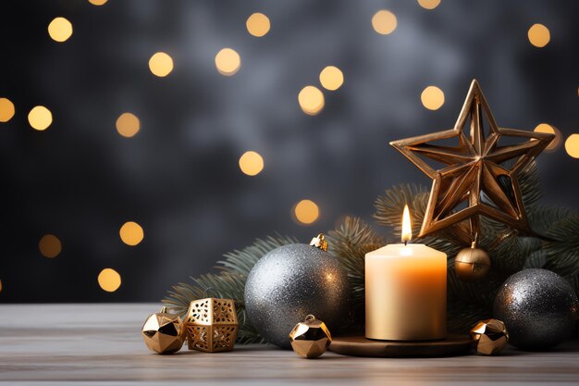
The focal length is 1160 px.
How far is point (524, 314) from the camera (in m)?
0.98
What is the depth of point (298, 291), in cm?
98.5
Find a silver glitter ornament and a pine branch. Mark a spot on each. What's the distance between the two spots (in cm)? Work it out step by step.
Silver glitter ornament: pixel (296, 291), depth ≈ 98.5 cm
Pine branch: pixel (227, 283), depth ≈ 110.6 cm
Gap across the image ≈ 6.5 cm
Depth gap = 110.6 − 98.5 = 12.1 cm
Total distance = √(gap across the image² + depth gap²) = √(6.5² + 12.1²) = 13.7 cm
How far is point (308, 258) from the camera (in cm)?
99.9
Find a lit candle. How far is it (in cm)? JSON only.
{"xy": [406, 291], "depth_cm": 96.2}
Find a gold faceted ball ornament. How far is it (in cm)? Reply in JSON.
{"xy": [164, 332], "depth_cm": 96.5}
